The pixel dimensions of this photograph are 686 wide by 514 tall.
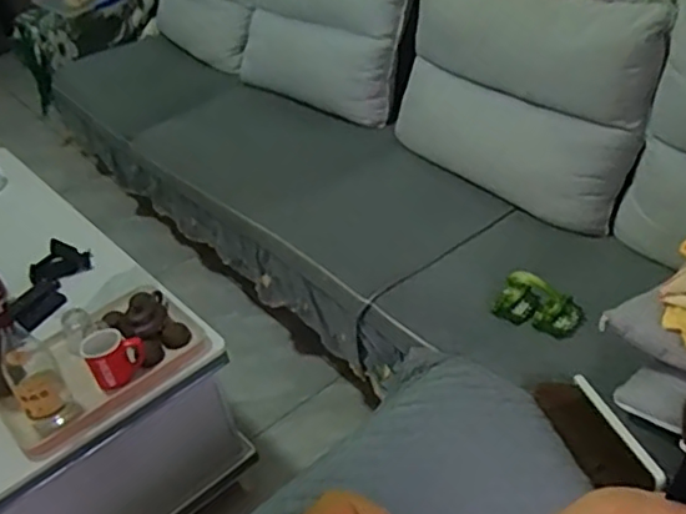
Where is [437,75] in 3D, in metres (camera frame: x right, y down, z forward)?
(0.278, -0.536, 2.072)

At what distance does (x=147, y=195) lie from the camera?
8.654ft

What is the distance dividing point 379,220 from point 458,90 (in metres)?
0.441

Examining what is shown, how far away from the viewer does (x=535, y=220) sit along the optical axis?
5.728ft

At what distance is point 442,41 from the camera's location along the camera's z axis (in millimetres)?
2048

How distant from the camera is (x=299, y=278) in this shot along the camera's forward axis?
1829 mm

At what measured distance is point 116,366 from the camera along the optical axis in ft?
4.461

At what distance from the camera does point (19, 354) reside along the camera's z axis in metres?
1.250

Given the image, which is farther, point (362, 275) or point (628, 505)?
point (362, 275)

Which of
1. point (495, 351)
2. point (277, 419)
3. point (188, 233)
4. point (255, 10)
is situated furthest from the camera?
point (255, 10)

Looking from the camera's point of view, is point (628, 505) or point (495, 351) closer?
point (628, 505)

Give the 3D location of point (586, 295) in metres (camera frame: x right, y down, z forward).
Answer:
(0.538, 0.084, 1.550)

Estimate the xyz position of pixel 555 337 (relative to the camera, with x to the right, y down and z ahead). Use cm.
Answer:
(44.1, 16.7, 145.5)

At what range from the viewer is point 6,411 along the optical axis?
55.31 inches

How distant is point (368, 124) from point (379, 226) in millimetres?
352

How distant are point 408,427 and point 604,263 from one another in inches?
25.01

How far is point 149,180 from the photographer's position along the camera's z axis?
2.529 m

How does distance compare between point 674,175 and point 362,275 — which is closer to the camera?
point 674,175

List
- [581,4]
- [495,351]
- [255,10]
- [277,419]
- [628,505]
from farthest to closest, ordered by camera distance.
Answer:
[255,10]
[277,419]
[581,4]
[495,351]
[628,505]

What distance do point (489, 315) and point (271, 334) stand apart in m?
0.840

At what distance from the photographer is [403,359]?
1.511 meters

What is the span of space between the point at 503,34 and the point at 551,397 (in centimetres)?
106.2

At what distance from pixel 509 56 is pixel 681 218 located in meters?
0.646
